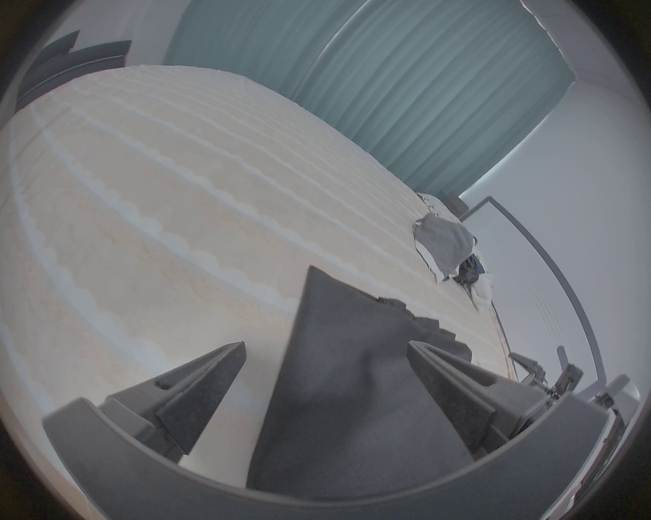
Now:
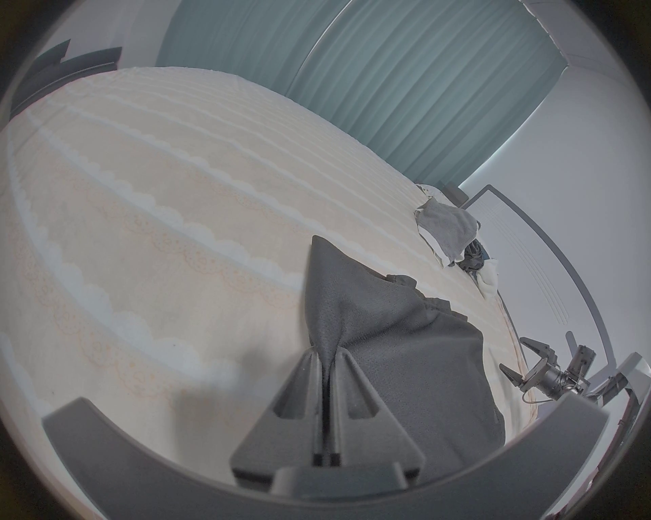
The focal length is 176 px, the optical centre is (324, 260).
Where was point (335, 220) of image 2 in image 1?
[332, 241]
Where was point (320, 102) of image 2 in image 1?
[326, 106]
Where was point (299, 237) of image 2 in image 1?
[298, 262]
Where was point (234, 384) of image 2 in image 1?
[238, 399]
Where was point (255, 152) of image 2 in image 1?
[258, 169]
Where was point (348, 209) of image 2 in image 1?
[346, 228]
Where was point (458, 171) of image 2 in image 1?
[460, 181]
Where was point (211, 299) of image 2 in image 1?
[217, 325]
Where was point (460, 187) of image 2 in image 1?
[460, 197]
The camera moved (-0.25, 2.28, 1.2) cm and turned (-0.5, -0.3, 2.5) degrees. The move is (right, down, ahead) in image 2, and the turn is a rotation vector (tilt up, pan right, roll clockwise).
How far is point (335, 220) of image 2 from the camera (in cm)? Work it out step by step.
Match in image 1: (332, 241)
Lens distortion: small
Without the rotation = (332, 241) rotated by (0.5, 0.3, -2.5) degrees = (332, 239)
Shift in y = 239 - 220 = 19 px
Pixels from centre = 239 - 260 = -21 px
Depth = (focal length * move down - pixels from centre * move ahead) / shift = (176 * 2.28 - (-21) * 1.2) / 19 = (401.28 - (-25.2)) / 19 = 426.48 / 19 = 22.4 cm
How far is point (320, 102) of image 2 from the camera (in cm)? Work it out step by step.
Match in image 1: (326, 106)
Lens distortion: too large to triangulate
Estimated depth ≈ 109.2 cm
